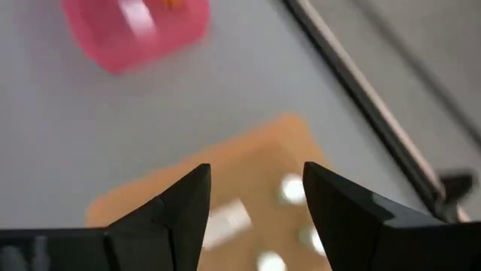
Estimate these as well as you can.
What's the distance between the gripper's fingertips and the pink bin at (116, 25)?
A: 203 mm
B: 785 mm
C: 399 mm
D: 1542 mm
C: 399 mm
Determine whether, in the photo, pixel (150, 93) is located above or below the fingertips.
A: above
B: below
A: above
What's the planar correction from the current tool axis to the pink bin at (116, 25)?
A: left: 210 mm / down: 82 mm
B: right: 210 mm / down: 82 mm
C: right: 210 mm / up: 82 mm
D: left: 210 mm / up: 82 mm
D: left: 210 mm / up: 82 mm
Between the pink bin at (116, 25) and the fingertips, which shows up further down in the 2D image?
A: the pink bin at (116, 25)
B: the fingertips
B: the fingertips
